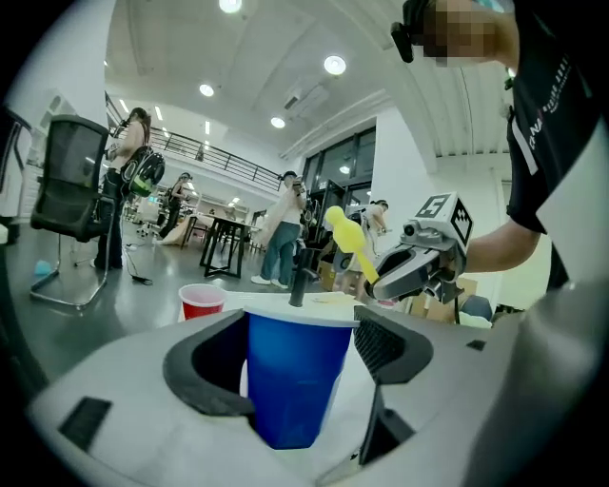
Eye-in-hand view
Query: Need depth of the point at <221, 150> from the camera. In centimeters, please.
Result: 459.3cm.
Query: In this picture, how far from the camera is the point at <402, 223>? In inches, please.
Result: Maybe 91.2in.
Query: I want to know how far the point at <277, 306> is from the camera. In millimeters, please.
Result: Approximately 376mm.
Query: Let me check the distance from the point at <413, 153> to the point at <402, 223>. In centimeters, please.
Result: I get 148.8cm.
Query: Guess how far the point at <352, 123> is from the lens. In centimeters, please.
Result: Roughly 351.3cm.
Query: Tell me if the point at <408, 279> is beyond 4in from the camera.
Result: Yep
